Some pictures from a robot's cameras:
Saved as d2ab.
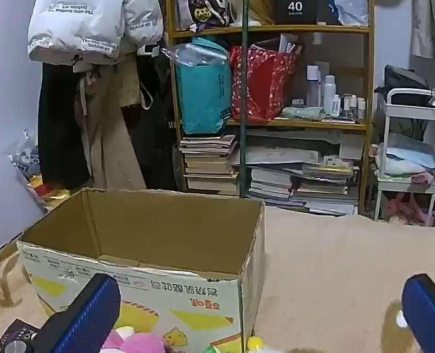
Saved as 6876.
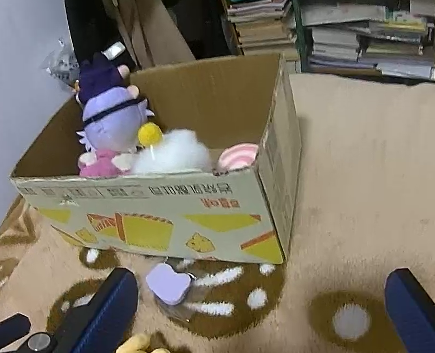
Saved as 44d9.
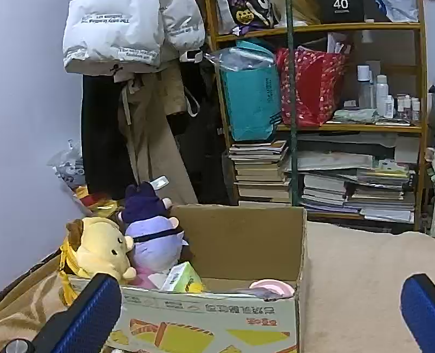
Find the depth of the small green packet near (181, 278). Looks like 33.2 centimeters.
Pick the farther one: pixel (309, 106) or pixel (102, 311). Pixel (309, 106) sits farther back.
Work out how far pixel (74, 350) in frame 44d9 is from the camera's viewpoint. About 7.5 centimeters from the camera.
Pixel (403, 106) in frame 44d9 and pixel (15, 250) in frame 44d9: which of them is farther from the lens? My answer is pixel (15, 250) in frame 44d9.
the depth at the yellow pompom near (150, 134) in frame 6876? That's 22.0 centimeters.
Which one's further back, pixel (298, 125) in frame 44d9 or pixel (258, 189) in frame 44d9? It would be pixel (258, 189) in frame 44d9.
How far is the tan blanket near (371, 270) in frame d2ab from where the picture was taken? The camera is 39.9 centimeters from the tan blanket near (371, 270) in frame d2ab.
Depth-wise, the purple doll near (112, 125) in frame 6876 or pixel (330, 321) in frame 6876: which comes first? I'd say pixel (330, 321) in frame 6876.
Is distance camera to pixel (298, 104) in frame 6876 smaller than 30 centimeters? No.
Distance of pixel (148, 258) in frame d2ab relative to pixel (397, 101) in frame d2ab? Best guess: 77.3 centimeters.
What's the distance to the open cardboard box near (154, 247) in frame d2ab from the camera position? Maybe 43.6 centimeters.
